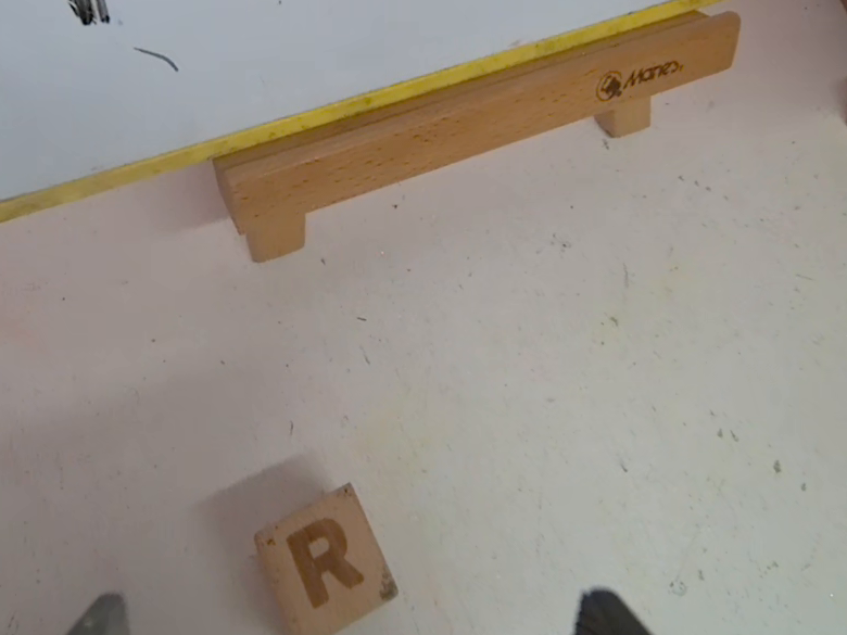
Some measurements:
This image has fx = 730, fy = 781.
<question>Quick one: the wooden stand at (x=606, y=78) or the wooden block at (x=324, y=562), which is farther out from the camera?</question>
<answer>The wooden stand</answer>
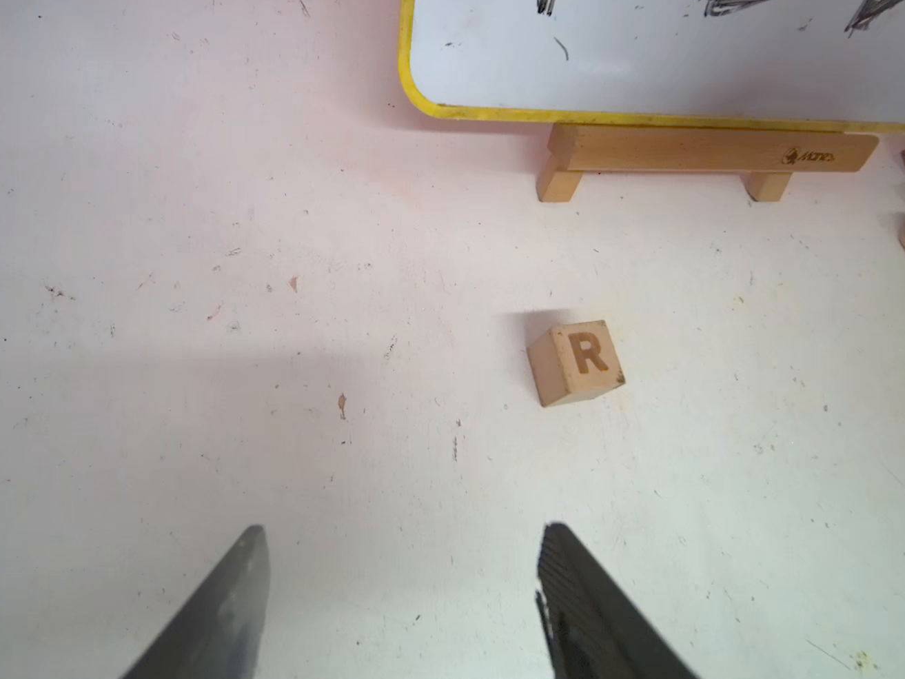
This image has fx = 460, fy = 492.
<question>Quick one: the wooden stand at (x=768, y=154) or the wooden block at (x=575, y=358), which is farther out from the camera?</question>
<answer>The wooden stand</answer>
